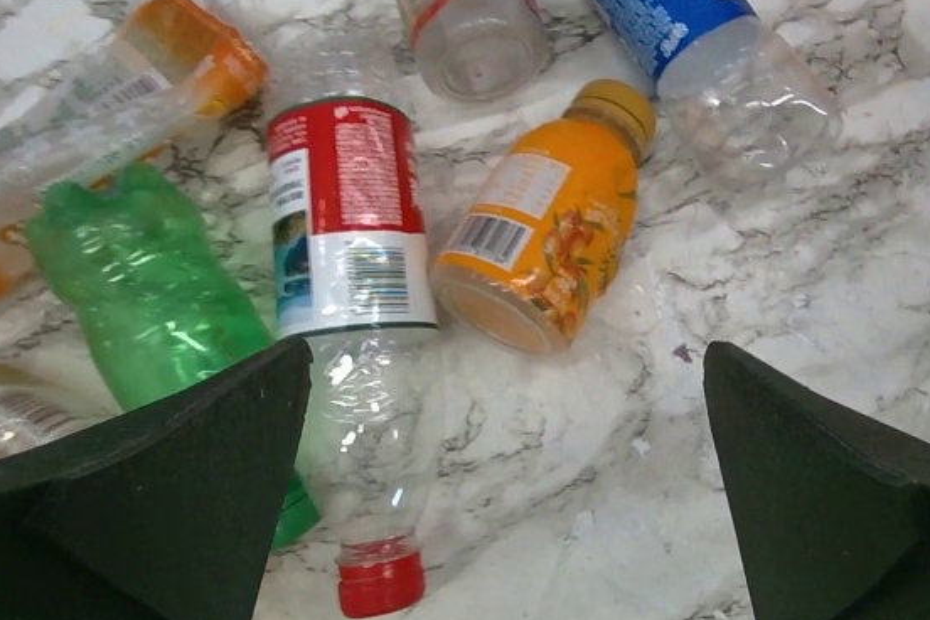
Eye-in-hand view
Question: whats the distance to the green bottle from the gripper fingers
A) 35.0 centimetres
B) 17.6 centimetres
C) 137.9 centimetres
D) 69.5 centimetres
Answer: B)

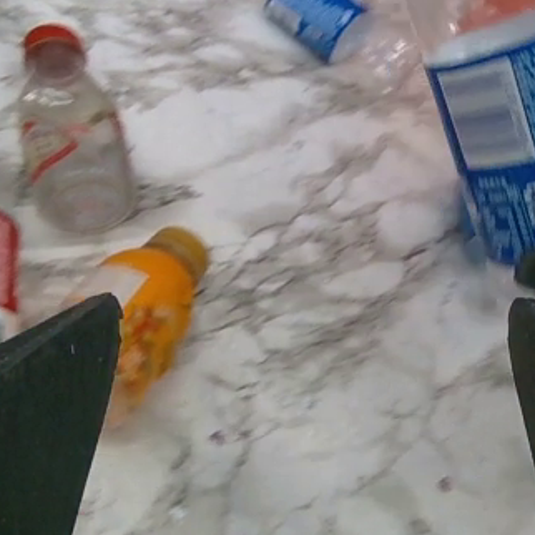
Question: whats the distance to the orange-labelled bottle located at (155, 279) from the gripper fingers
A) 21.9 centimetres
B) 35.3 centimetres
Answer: A)

